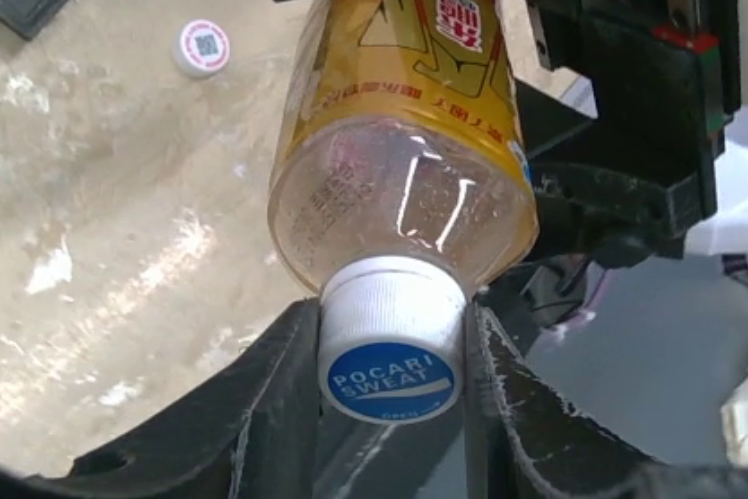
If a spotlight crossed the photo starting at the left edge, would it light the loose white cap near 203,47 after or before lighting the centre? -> before
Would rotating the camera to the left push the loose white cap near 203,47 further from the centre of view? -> no
